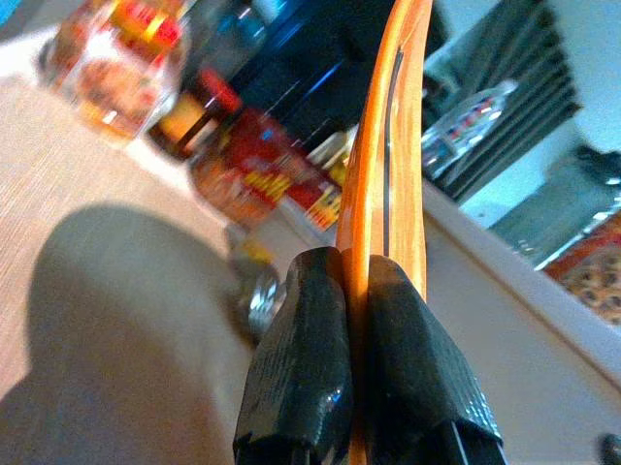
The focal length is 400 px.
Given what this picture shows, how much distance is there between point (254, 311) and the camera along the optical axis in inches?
12.98

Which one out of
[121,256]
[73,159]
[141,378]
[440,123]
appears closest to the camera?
[141,378]

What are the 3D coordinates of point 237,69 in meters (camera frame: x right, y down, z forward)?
(-0.100, -0.218, 0.516)

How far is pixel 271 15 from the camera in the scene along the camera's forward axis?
49.6 centimetres

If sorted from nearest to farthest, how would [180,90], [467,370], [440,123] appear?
[467,370] < [180,90] < [440,123]

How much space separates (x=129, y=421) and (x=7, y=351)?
0.058m

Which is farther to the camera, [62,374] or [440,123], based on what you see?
[440,123]

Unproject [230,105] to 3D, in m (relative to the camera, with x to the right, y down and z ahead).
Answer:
(-0.099, -0.155, 0.469)

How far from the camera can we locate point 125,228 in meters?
0.287

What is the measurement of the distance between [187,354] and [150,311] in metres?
0.035

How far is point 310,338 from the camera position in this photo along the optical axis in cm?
6.2

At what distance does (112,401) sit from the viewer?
17.6 centimetres

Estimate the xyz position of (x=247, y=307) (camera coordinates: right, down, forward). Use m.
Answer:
(-0.055, 0.062, 0.329)

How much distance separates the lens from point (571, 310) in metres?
0.436

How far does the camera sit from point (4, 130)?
0.254m

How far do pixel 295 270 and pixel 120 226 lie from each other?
24.5 centimetres

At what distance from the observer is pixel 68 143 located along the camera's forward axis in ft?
1.007

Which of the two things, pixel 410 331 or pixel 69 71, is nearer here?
pixel 410 331

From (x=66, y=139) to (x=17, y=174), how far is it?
0.286 feet

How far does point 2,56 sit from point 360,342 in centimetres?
40.3

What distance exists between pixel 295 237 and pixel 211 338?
0.449ft

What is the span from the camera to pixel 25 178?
9.33 inches

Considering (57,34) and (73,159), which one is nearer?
(73,159)
